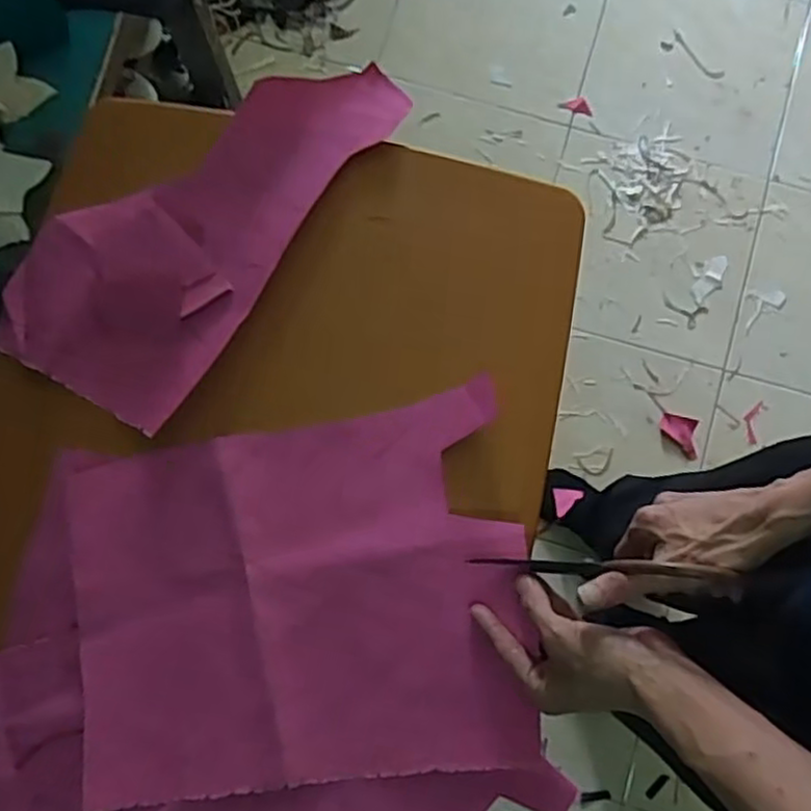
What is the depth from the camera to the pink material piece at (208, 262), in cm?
66.1
